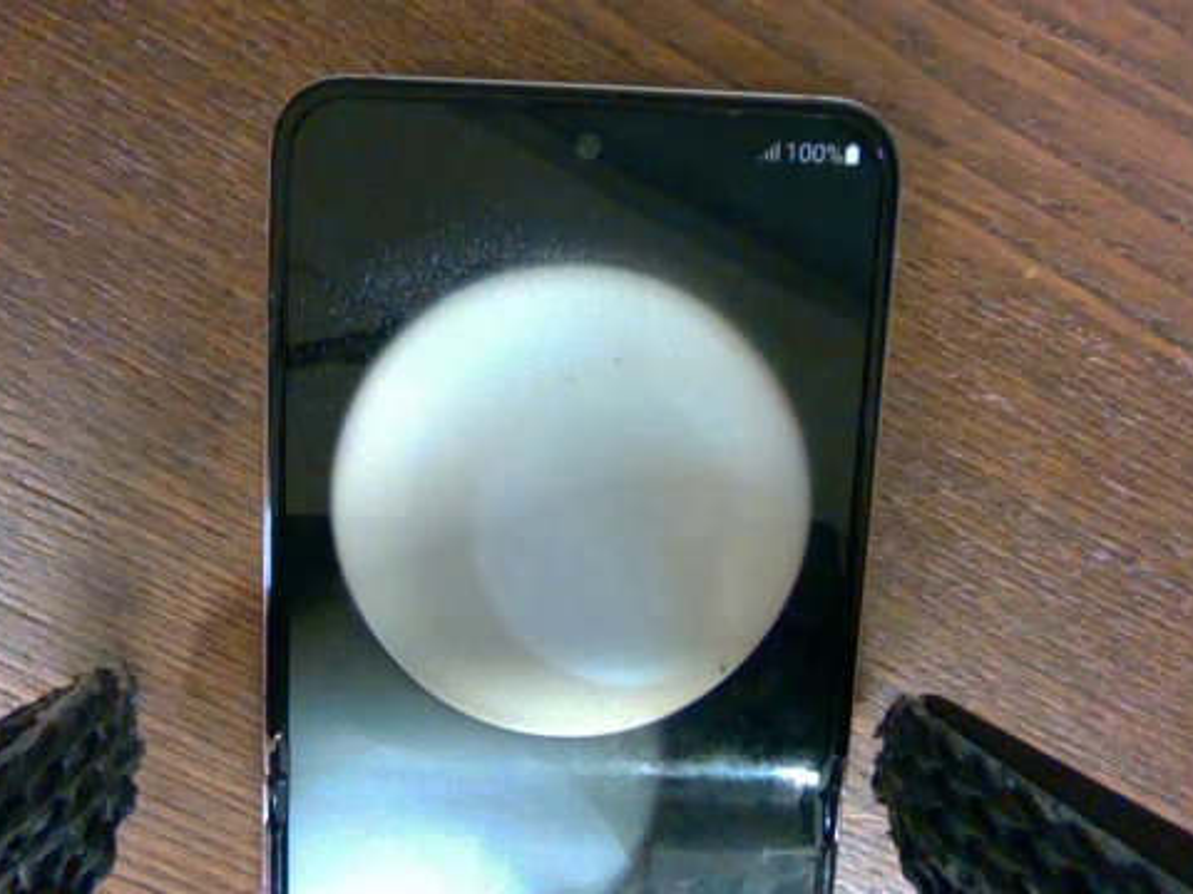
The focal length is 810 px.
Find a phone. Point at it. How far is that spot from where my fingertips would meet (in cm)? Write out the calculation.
Where the fingertips would meet: at (519, 734), depth ≈ 9.5 cm
Phone: at (582, 261), depth ≈ 9.9 cm
Forward = object depth - fingertip depth = 9.9 - 9.5 = 0.4 cm
Right of the fingertips ≈ 0.8 cm
Down from the fingertips ≈ -5.7 cm
Distance = sqrt(forward^2 + right^2 + down^2) = sqrt(0.4^2 + 0.8^2 + (-5.7)^2) = 5.8 cm
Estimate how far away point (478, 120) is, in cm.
9.7
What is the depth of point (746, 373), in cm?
10.1
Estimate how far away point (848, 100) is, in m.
0.10
